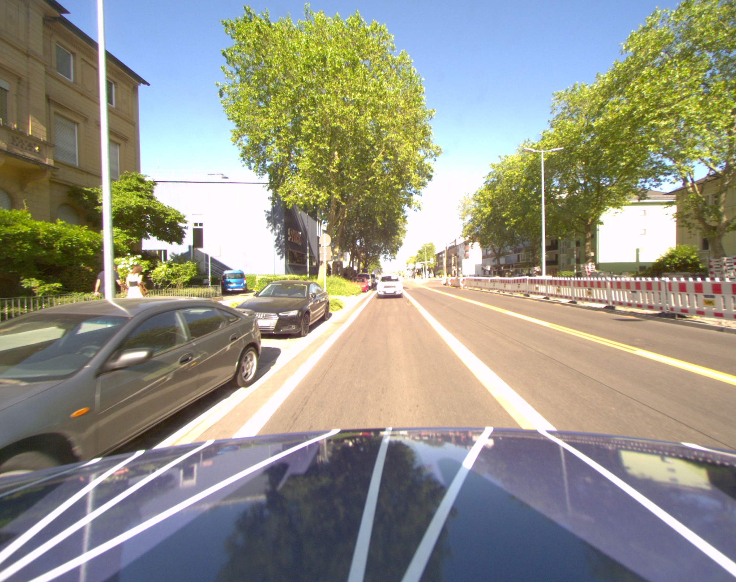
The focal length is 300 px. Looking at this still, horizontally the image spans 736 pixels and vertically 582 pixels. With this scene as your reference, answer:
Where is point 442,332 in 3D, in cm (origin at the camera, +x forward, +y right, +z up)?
(853, 221, -118)

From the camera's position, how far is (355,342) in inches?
307

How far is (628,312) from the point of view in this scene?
9.54 m

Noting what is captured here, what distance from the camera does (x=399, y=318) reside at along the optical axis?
11516mm

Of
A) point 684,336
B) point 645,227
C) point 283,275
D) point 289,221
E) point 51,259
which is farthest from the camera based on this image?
point 645,227

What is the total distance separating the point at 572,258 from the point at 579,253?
2623 mm

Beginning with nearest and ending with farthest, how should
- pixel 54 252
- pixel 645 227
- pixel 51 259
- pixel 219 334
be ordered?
pixel 219 334 < pixel 51 259 < pixel 54 252 < pixel 645 227

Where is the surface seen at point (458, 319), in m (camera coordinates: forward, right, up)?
(10.65, 3.34, -1.03)

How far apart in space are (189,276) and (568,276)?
37205 millimetres

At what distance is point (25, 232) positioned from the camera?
905cm

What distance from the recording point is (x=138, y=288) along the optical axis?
908cm

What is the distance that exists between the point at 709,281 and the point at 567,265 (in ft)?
110

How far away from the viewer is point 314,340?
8289 millimetres

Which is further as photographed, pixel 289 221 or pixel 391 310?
pixel 289 221

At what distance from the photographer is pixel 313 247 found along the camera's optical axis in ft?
158

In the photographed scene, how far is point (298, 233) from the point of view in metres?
39.5

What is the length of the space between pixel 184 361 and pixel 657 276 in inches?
1445

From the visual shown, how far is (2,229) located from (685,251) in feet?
131

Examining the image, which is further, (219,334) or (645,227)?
(645,227)

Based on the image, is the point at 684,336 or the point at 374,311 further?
the point at 374,311

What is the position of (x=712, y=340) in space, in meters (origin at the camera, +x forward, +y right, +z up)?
(6.14, 7.75, -1.11)

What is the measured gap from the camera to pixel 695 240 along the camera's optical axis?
89.3 feet

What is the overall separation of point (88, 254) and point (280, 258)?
24.3 m
